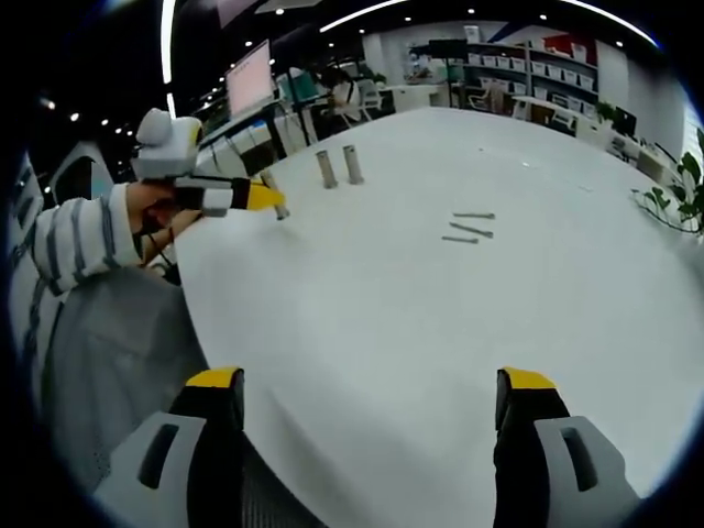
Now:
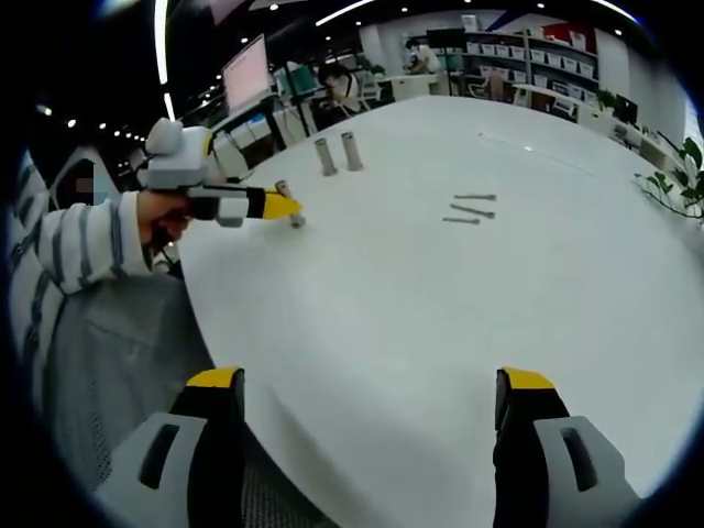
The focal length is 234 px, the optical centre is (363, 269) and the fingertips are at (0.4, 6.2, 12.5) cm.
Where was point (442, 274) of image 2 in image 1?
[441, 292]
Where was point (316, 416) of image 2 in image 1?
[314, 423]
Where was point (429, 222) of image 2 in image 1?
[428, 240]
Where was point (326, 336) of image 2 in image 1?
[323, 345]
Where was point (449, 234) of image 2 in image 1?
[447, 252]
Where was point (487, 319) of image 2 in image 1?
[484, 334]
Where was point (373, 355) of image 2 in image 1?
[371, 367]
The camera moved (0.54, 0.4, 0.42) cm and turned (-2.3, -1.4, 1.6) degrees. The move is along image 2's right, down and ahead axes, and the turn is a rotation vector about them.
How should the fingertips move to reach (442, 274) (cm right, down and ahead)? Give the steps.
Match in image 1: (441, 292)
Lens distortion: small
Without the rotation = (441, 292) rotated by (2.3, 1.4, -1.6) degrees = (448, 280)
Parallax in x = 448 - 442 = 6 px, too small to triangulate
Estimated depth: about 18.8 cm
Right of the camera: about 6.6 cm
Down from the camera: about 0.4 cm
From the fingertips = (right, down, depth) - fingertips = (6.6, 0.4, 18.8) - (0.4, 6.2, 12.5) = (6.2, -5.8, 6.3) cm
Would closing now pinch that exact spot? no
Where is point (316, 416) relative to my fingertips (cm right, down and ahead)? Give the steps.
Match in image 1: (314, 423)
Lens distortion: too large to triangulate
Estimated depth: about 13.2 cm
Right of the camera: about -3.2 cm
Down from the camera: about 9.9 cm
From the fingertips = (right, down, depth) - fingertips = (-3.2, 9.9, 13.2) - (0.4, 6.2, 12.5) = (-3.6, 3.7, 0.7) cm
Would closing now pinch that exact spot? no
